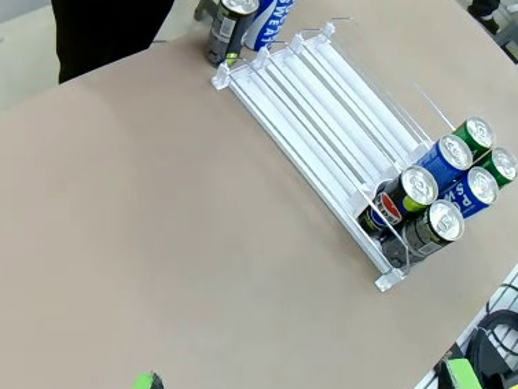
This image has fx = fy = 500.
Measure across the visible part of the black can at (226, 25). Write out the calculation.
Real span: about 4.6 cm
Endpoints: (213, 20), (244, 33)
Span in the image = sqrt((244 - 213)^2 + (33 - 20)^2) = 34 px
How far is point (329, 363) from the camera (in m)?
0.585
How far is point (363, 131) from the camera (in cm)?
73.5
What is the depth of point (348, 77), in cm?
77.2
